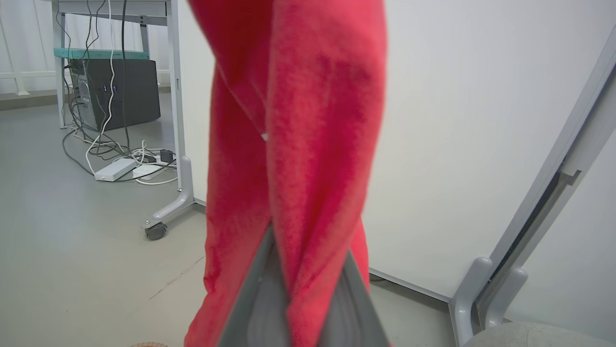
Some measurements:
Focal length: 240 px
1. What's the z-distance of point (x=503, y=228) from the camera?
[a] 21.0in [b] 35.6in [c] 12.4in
[a]
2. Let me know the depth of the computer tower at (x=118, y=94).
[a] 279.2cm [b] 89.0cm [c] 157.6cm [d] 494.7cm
[c]
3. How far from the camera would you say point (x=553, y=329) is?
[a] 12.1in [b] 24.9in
[a]
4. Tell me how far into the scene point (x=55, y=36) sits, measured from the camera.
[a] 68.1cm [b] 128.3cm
[b]
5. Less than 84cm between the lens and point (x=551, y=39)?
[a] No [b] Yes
[b]
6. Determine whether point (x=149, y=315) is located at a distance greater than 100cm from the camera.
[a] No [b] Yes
[a]
